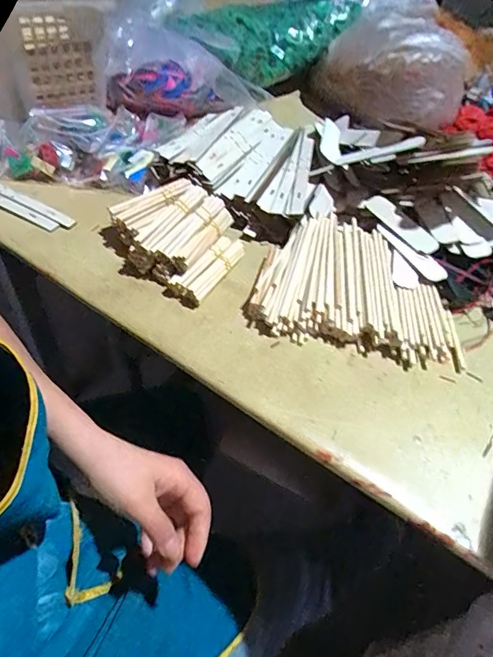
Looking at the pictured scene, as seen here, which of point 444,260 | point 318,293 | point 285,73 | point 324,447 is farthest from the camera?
point 285,73

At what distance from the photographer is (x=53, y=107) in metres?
0.599

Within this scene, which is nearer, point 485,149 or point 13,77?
point 485,149

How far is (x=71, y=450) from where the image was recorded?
1.222 feet

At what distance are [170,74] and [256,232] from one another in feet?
1.019

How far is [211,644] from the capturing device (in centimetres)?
45.5

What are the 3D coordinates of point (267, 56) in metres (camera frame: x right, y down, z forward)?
(0.033, -0.439, 0.741)

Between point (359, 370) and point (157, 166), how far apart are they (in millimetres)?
363

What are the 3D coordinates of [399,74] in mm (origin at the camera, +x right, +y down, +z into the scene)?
(227, -375, 679)

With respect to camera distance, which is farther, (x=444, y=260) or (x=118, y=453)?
(x=444, y=260)

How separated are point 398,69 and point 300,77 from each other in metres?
0.196

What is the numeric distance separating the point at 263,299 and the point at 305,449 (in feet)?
0.512

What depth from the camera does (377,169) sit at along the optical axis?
1.861ft

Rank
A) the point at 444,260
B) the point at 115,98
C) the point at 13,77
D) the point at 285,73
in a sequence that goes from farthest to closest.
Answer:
the point at 285,73
the point at 115,98
the point at 13,77
the point at 444,260

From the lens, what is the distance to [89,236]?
52.6 cm

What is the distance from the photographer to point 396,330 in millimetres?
441

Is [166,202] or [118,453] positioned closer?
[118,453]

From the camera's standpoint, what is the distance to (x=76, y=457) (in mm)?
371

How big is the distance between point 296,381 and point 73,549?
9.51 inches

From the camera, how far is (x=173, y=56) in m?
0.691

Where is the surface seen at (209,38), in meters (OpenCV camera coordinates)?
(-0.058, -0.458, 0.723)

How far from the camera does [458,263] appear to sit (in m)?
0.512

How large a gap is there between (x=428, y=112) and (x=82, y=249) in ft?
2.080
